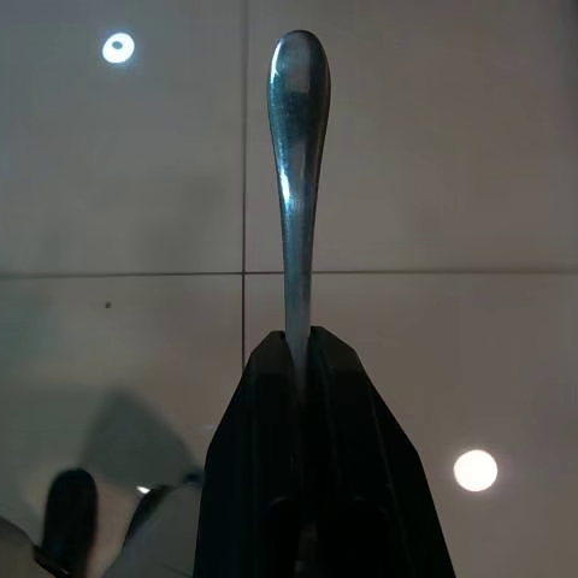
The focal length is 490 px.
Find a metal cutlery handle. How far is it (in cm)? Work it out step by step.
Position in the image: (296, 158)
Endpoints: (299, 30), (299, 371)
Apparent size = 371 - 30 = 341 px
Physical size: about 7.3 cm
Distance from the camera = focal length * physical size / apparent size = 490 * 7.3 / 341 = 10.5 cm
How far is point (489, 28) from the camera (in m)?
0.885
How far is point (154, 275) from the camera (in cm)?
75.9
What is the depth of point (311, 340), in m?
0.099
